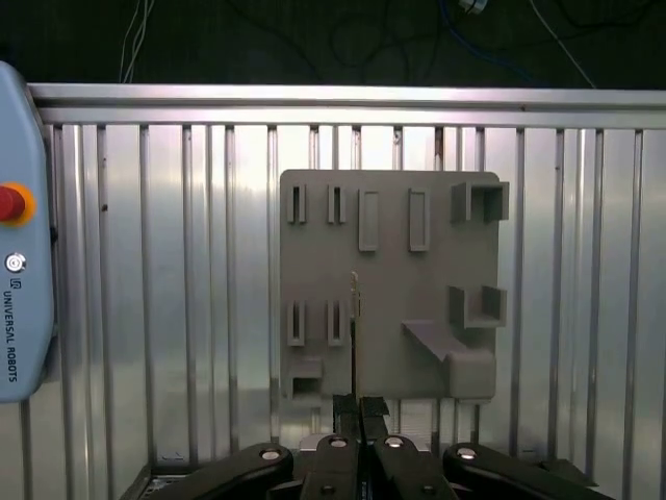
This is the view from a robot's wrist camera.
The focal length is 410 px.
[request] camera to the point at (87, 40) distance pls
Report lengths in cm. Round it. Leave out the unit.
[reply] 117
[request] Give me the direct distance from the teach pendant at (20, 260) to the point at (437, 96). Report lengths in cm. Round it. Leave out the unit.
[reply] 40
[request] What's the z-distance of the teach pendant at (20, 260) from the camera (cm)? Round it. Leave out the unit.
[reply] 35
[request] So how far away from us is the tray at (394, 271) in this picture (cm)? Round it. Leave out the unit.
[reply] 39
